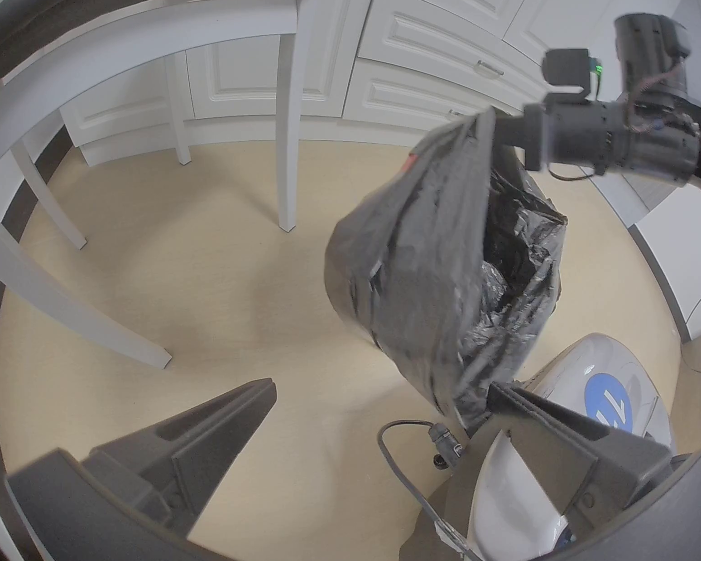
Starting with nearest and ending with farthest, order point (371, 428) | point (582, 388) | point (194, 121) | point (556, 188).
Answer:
point (582, 388) < point (371, 428) < point (194, 121) < point (556, 188)

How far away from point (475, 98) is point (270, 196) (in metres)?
0.707

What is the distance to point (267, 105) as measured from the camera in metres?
0.510

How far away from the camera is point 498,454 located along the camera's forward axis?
140 mm

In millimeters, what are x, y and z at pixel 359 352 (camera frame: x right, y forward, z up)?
(13, 388, -121)

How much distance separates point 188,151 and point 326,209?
1.336 ft

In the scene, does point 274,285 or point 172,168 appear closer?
point 274,285

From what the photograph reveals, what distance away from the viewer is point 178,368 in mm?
320

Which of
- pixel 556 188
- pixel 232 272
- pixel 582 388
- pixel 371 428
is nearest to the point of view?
pixel 582 388

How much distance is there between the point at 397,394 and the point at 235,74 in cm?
76.2

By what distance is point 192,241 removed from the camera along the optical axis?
1.390ft

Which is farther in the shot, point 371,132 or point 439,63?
point 371,132

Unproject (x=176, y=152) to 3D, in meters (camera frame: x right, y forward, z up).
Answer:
(-0.503, 0.532, 0.348)

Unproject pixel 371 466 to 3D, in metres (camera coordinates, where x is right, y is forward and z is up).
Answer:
(0.024, 0.304, -0.284)

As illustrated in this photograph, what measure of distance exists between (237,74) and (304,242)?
0.449m

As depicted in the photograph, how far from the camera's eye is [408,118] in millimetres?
622

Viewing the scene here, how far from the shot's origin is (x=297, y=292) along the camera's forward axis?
0.418 metres

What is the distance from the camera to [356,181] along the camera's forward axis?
0.591 m

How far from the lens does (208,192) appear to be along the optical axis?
1.598 ft

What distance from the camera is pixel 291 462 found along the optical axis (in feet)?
0.955

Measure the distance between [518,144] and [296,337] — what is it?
381 millimetres

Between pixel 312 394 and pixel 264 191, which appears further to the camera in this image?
pixel 264 191

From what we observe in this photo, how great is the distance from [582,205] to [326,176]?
61.69 inches
